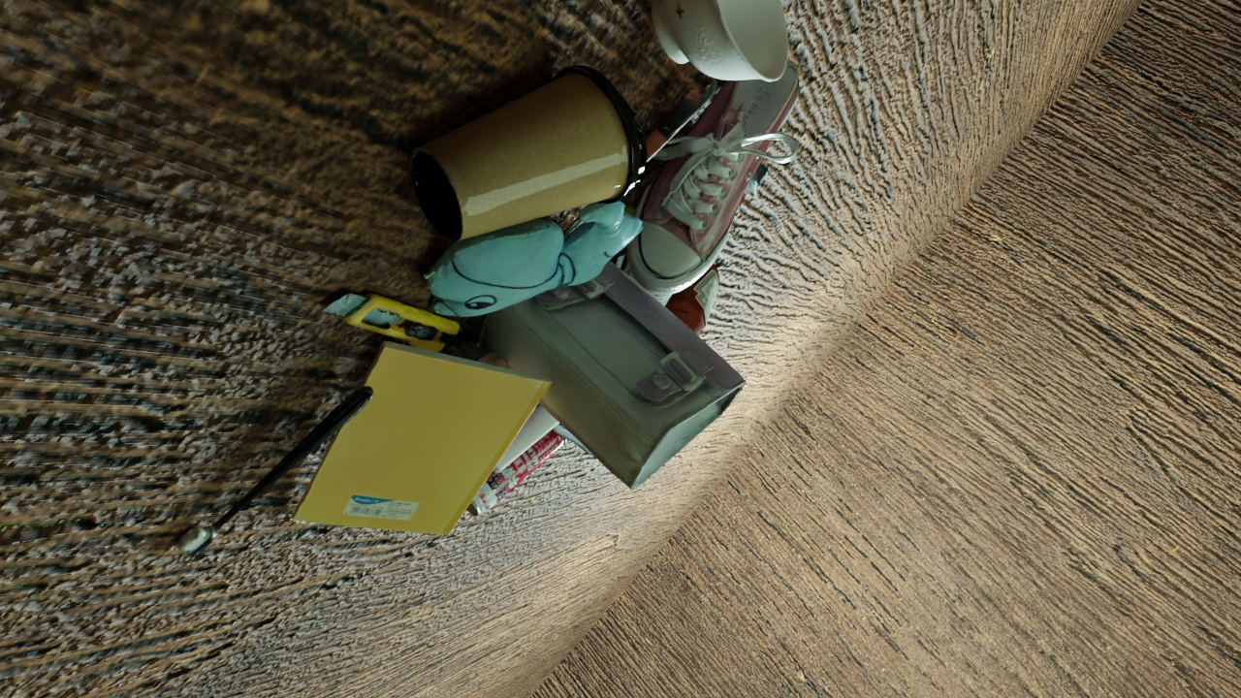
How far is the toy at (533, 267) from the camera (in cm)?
65.8
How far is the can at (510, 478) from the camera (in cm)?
100.2
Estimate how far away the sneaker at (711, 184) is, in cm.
77.5
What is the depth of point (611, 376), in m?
0.731
